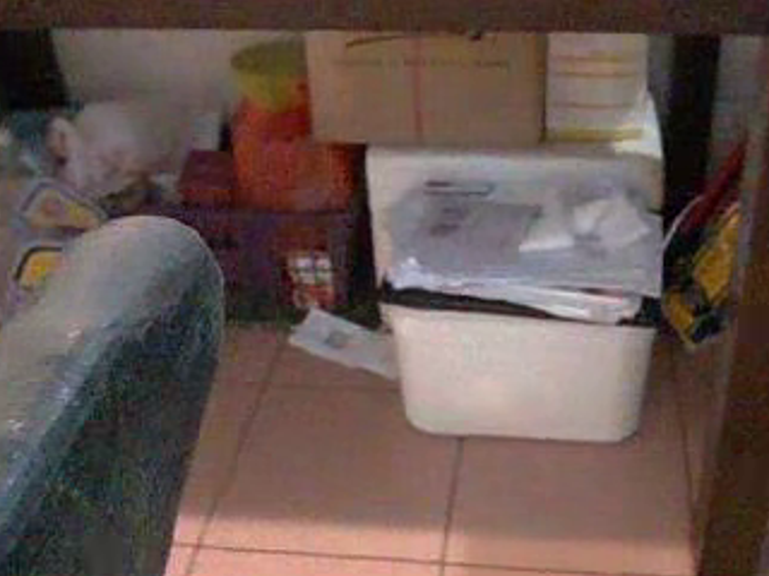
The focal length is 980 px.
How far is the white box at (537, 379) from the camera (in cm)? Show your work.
Physical span ≈ 28.2 cm
Edge pixels: (399, 368), (644, 388)
Span in the image = √((644 - 399)² + (388 - 368)²) = 246 px
Distance = focal length × physical span / span in the image = 980 × 28.2 / 246 = 112.3 cm
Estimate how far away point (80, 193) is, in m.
1.299
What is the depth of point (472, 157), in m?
1.221
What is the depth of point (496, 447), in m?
1.182
